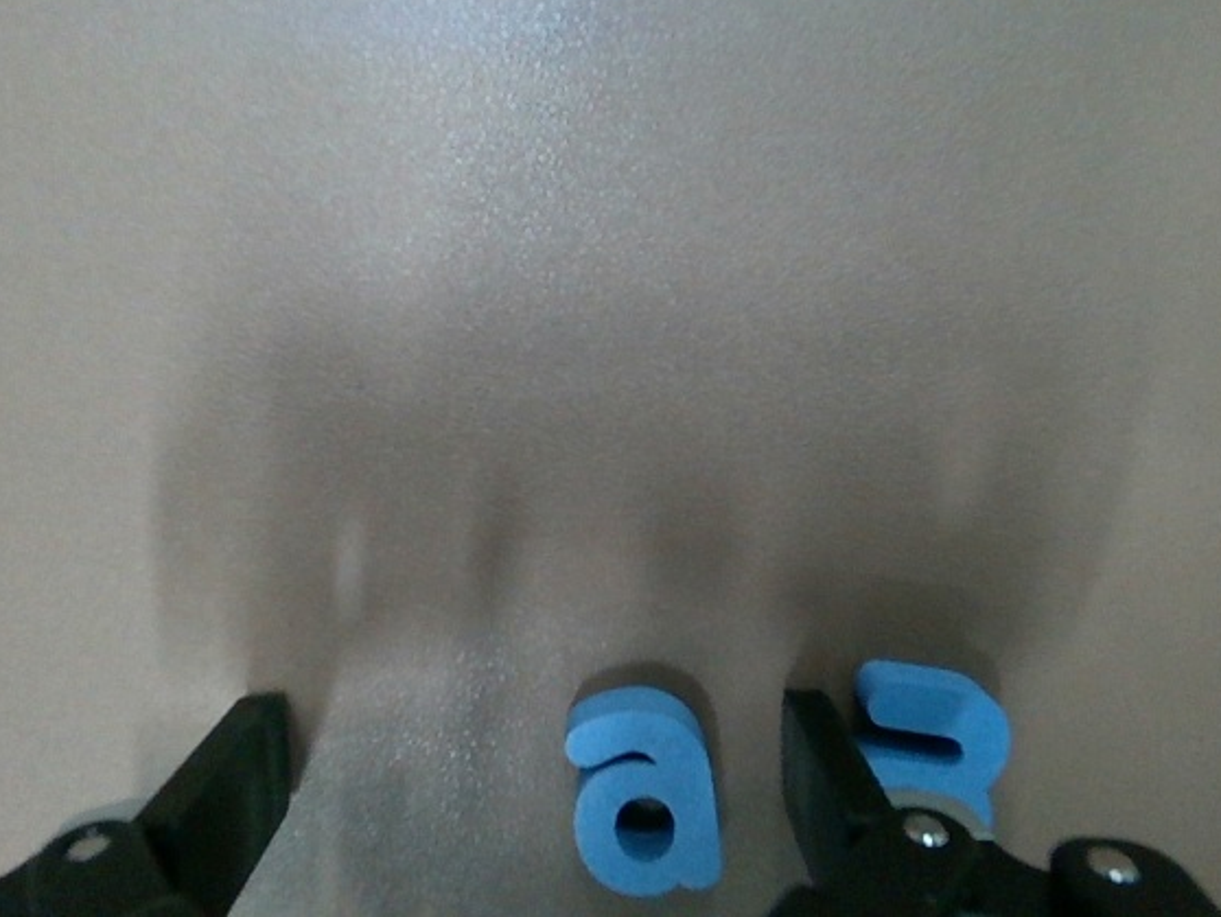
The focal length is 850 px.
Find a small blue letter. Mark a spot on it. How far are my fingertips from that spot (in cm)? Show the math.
Where the fingertips would meet: at (535, 703), depth ≈ 16.4 cm
Small blue letter: at (646, 808), depth ≈ 14.4 cm
Ahead = object depth - fingertip depth = 14.4 - 16.4 = -2.0 cm
Right of the fingertips ≈ 2.0 cm
Down from the fingertips ≈ 1.1 cm
Distance = √(ahead² + right² + down²) = √((-2.0)² + 2.0² + 1.1²) = 3.0 cm
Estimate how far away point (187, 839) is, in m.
0.11
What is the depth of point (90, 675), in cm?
14.7
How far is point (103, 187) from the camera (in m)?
0.14
